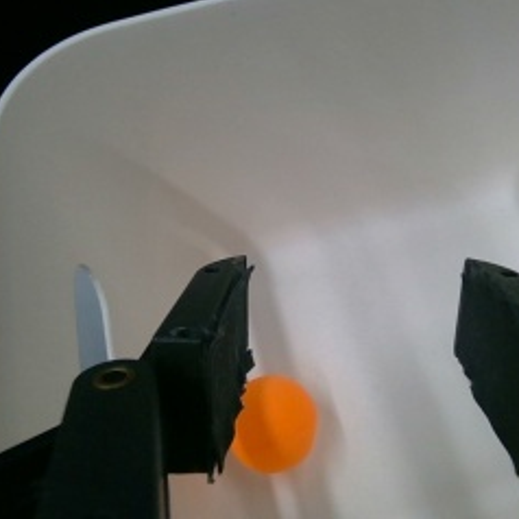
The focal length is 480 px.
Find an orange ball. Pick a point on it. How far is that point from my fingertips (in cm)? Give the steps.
Where the fingertips would meet: pixel (344, 284), depth ~ 11.2 cm
Orange ball: pixel (275, 424), depth ~ 20.9 cm
Ahead = object depth - fingertip depth = 20.9 - 11.2 = 9.7 cm
Right of the fingertips ~ -2.2 cm
Down from the fingertips ~ 6.7 cm
Distance = sqrt(ahead**2 + right**2 + down**2) = sqrt(9.7**2 + (-2.2)**2 + 6.7**2) = 12.0 cm
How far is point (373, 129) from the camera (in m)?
0.211
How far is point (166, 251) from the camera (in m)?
0.209
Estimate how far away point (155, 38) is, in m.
0.141
